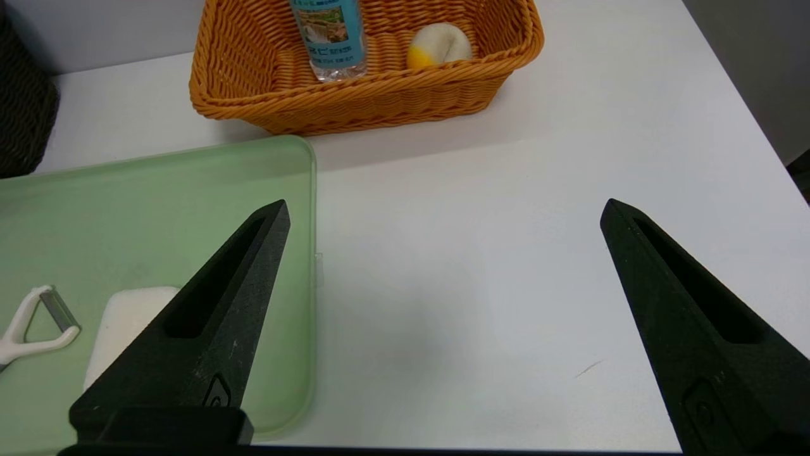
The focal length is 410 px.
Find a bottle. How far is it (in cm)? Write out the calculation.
Pixel: (342, 49)
Edges: (304, 42), (363, 31)
Apparent size = √((363 - 304)² + (42 - 31)²) = 60 px
True size ≈ 5.7 cm
Depth = focal length · true size / apparent size = 410 · 5.7 / 60 = 39.0 cm
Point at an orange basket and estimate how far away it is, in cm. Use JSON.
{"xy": [254, 84], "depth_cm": 41.8}
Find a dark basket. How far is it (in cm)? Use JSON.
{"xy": [29, 95], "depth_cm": 44.1}
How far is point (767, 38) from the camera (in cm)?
60.8
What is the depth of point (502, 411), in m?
0.286
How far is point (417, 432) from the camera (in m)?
0.287
